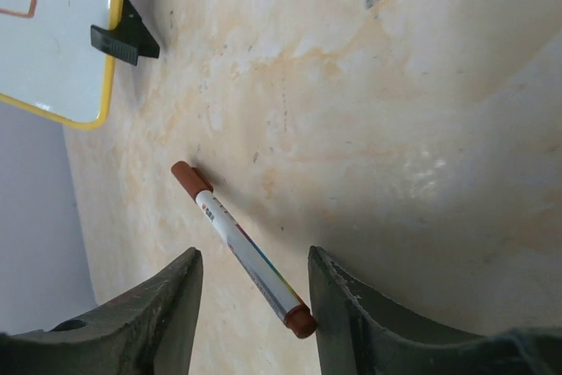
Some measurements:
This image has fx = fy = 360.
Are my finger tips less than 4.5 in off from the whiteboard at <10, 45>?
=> no
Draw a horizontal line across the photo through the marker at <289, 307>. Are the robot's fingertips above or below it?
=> above
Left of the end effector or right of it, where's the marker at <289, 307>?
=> right
